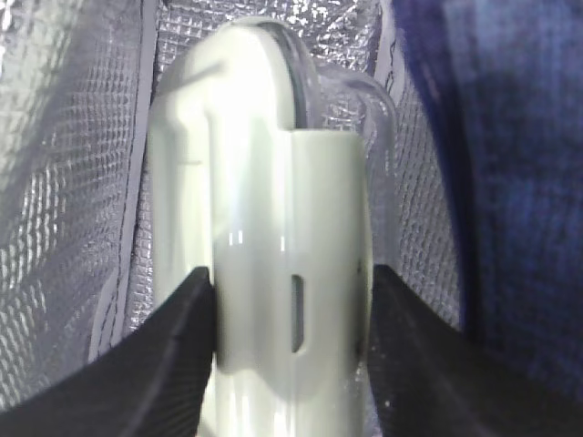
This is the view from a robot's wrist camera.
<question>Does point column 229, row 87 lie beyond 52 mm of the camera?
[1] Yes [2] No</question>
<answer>1</answer>
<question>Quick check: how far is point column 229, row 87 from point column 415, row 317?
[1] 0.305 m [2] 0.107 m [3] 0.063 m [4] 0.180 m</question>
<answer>3</answer>
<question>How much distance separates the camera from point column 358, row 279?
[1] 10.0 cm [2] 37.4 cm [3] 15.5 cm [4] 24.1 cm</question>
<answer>1</answer>
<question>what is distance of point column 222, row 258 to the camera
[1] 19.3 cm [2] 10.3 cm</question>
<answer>2</answer>
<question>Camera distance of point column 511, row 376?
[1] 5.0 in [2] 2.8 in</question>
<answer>2</answer>
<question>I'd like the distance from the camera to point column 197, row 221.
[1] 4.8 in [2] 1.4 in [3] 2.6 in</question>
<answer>1</answer>
